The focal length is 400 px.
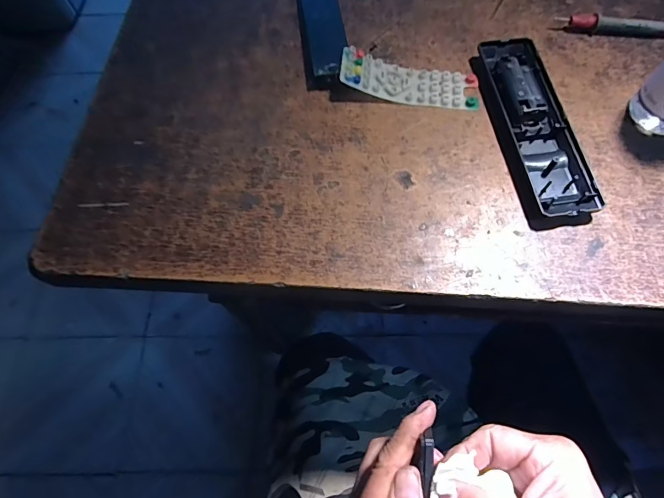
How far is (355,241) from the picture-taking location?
0.234 metres

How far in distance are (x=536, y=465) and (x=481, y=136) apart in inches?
8.10

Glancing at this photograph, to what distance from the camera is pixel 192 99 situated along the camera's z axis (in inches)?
10.94

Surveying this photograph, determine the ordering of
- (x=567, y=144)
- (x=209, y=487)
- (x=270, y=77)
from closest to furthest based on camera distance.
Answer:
(x=567, y=144), (x=270, y=77), (x=209, y=487)

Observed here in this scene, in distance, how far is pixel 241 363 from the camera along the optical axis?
36.99 inches

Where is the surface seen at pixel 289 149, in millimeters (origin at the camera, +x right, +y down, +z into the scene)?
(-27, -64, 261)

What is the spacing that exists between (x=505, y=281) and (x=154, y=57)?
279 millimetres

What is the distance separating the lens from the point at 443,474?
0.746ft

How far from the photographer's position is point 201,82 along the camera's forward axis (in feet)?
0.933

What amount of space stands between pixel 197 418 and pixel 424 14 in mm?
903

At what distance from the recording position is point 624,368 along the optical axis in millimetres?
859

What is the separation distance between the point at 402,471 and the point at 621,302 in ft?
0.524

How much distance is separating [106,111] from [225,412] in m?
0.781

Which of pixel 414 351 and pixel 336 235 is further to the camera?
pixel 414 351

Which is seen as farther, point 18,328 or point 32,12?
point 32,12

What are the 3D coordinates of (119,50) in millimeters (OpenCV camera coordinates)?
(-147, -139, 297)

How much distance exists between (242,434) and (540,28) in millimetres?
898

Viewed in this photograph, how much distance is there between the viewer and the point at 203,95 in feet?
0.917

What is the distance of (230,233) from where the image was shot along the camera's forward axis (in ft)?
0.783

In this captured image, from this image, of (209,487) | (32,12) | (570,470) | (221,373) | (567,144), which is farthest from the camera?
(32,12)

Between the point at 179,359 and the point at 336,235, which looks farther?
the point at 179,359

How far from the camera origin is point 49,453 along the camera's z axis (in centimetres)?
90.8

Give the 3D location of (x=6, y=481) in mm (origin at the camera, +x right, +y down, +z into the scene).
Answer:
(-647, 466, 872)
